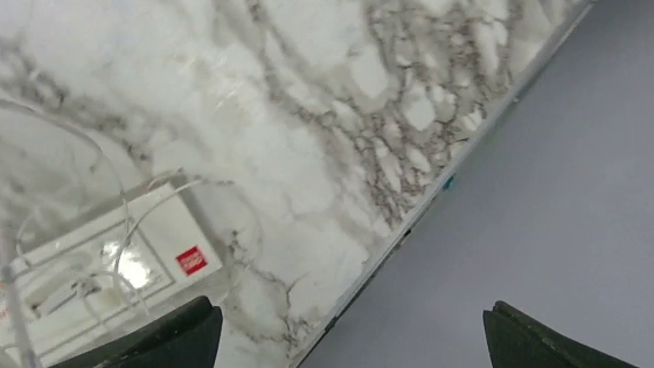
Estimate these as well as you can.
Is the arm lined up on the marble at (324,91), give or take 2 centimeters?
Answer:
no
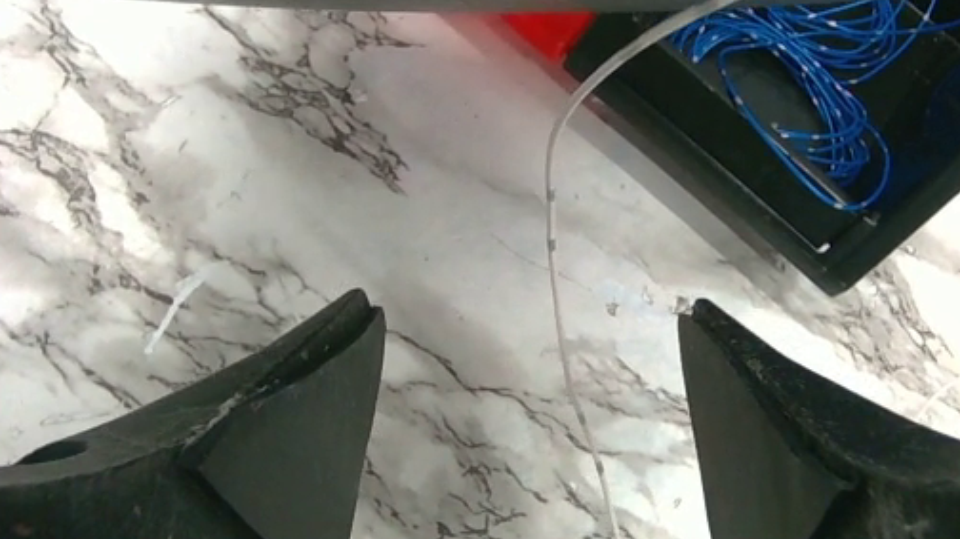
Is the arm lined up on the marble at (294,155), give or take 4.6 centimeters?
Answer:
no
